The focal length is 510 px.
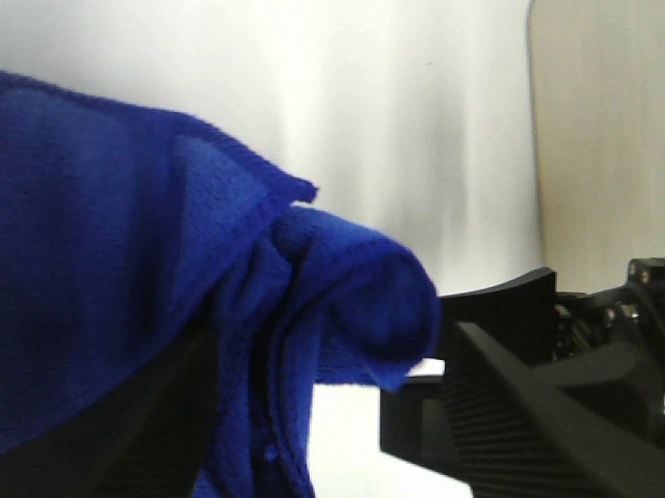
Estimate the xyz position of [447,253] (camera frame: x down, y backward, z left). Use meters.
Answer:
(0.017, -0.325, -0.074)

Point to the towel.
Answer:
(125, 259)

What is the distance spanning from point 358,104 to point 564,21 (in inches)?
8.27

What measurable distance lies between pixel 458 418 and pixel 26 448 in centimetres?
8.2

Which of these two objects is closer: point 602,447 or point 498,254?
point 602,447

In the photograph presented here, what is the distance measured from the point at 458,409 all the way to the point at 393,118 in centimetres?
20.0

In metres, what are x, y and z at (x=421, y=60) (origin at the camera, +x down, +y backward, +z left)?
(-0.096, -0.299, -0.053)

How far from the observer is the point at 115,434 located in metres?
0.074

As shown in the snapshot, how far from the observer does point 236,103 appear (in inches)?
8.45

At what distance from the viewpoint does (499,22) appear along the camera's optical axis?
14.06 inches

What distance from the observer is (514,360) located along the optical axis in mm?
99

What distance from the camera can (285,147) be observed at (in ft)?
0.764

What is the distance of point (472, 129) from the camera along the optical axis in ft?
1.114

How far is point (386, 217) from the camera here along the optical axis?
11.16 inches

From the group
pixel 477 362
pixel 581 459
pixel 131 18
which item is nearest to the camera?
pixel 581 459

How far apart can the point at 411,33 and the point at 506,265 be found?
0.596 feet

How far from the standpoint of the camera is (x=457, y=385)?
0.112 metres

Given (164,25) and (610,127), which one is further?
(610,127)
